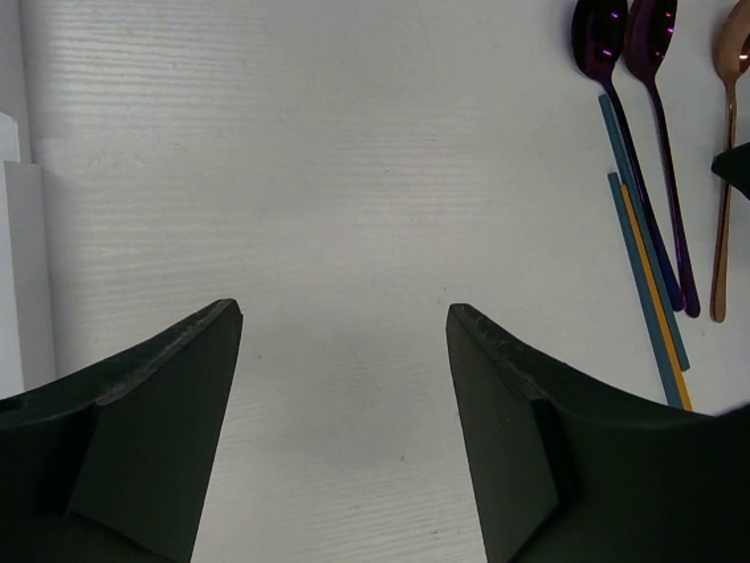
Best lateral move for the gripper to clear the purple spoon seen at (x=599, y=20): left.
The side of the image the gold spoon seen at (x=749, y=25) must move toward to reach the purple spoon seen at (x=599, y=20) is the left.
